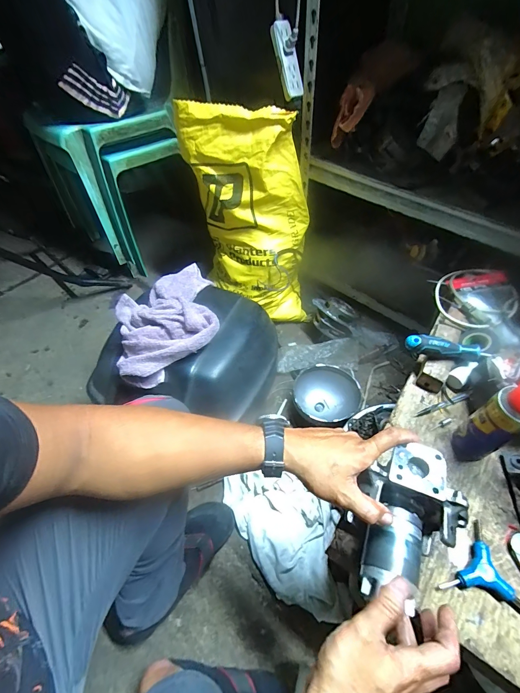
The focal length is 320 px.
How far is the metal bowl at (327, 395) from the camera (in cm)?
87.2
